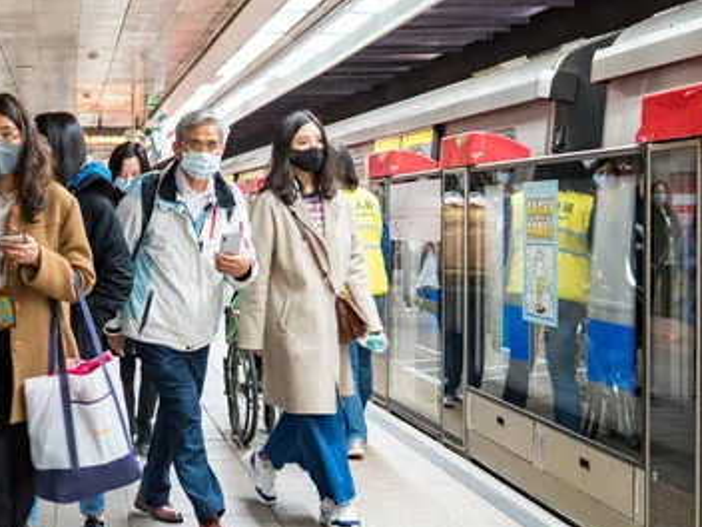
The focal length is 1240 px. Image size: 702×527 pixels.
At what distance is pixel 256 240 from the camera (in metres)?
4.76

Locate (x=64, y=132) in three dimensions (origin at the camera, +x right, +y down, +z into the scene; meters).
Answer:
(-1.03, -0.47, 4.43)

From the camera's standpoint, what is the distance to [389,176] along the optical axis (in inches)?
309

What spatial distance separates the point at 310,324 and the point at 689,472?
151 centimetres

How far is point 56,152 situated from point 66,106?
57.6 feet

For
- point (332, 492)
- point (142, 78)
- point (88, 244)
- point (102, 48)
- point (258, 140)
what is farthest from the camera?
point (258, 140)

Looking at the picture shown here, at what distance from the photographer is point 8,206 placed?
354 centimetres

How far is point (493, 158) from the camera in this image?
6.09m

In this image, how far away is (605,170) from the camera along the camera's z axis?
474cm

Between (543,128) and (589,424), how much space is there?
233 cm

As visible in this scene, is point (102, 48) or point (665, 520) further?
point (102, 48)

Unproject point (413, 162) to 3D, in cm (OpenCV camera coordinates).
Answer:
(37, -60, 743)

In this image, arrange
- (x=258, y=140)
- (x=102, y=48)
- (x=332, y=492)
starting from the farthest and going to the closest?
(x=258, y=140), (x=102, y=48), (x=332, y=492)

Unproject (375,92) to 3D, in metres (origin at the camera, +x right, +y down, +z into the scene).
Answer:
(0.26, -1.83, 13.48)

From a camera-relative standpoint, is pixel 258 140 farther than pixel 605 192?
Yes

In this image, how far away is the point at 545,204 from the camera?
5.42 meters

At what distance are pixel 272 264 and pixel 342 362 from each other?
51 cm

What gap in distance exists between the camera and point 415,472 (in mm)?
5939

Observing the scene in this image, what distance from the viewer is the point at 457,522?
492 centimetres

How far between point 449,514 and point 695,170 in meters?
1.85

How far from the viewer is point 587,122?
637 centimetres

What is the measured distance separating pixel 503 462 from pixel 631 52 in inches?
77.2
